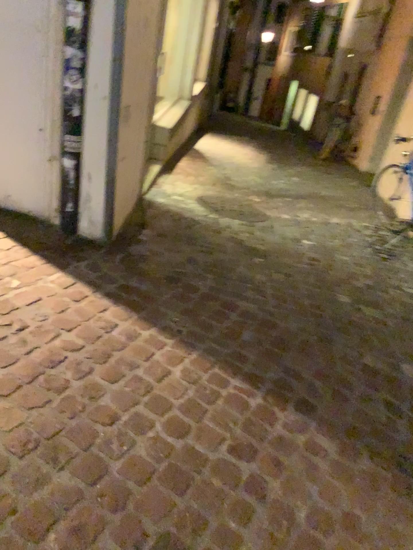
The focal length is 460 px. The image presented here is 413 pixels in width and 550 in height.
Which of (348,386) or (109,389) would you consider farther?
(348,386)

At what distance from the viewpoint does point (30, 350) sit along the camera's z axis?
174 centimetres

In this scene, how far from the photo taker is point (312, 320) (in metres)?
2.43

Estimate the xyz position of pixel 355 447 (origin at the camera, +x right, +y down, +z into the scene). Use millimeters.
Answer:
(548, 655, 1674)

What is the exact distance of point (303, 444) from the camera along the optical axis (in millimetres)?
1629

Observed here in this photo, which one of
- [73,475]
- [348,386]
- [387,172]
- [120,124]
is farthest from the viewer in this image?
[387,172]

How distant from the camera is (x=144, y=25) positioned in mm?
2289

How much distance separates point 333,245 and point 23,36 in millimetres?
2640

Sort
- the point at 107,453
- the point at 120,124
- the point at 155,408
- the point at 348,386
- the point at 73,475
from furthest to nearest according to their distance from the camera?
the point at 120,124, the point at 348,386, the point at 155,408, the point at 107,453, the point at 73,475

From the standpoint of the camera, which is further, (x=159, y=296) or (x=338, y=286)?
(x=338, y=286)

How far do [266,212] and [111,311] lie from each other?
2509 millimetres

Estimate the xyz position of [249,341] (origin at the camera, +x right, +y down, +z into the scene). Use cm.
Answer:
(20, 34, 211)

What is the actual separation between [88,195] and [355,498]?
1.96 metres

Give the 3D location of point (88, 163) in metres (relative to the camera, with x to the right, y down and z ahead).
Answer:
(-0.64, -0.58, 2.48)

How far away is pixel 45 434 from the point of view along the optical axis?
56.0 inches

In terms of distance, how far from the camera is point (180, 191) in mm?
4289

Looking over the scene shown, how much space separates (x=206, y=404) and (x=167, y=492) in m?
0.40

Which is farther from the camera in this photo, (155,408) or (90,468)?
(155,408)

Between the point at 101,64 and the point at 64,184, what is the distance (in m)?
0.69

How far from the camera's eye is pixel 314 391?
1.90 metres

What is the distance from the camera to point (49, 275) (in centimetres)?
224

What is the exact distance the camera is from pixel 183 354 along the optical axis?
1922 mm

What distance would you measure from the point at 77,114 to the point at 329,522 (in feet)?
7.06
